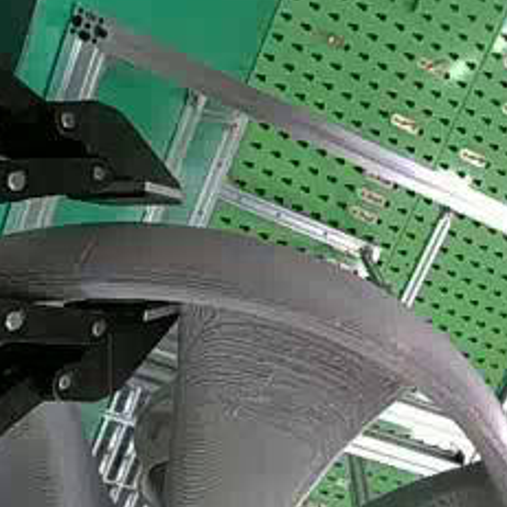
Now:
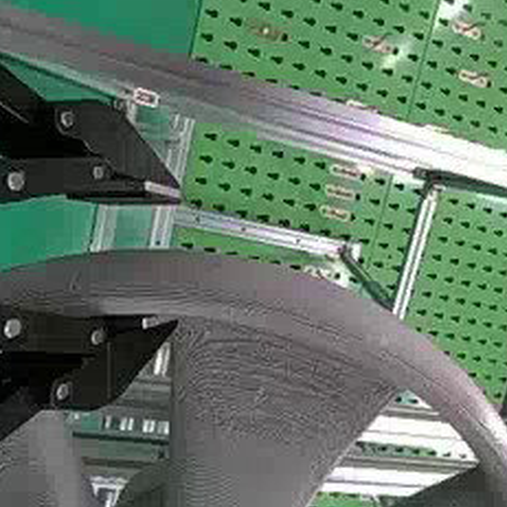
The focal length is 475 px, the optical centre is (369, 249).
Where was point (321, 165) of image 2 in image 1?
[359, 169]
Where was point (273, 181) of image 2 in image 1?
[312, 175]
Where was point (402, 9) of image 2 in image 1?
[460, 38]
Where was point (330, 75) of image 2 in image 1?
[382, 88]
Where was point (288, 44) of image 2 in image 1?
[349, 55]
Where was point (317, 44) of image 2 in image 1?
[375, 59]
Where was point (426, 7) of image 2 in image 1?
[483, 40]
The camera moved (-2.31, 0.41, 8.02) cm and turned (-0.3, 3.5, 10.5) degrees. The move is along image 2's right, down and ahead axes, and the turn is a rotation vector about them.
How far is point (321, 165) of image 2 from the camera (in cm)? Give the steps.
Same point in image 1: (359, 169)
Lens distortion: small
Corrected for the turn = (359, 169) rotated by (0.3, -3.5, -10.5) degrees = (315, 172)
Parallax in y = 172 − 165 = 7 px, too small to triangulate
Estimated depth ≈ 111.9 cm
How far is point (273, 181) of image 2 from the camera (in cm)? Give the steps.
Same point in image 1: (312, 175)
Lens distortion: small
Corrected for the turn = (312, 175) rotated by (0.3, -3.5, -10.5) degrees = (269, 186)
Parallax in y = 186 − 181 = 5 px, too small to triangulate
Estimated depth ≈ 109.7 cm
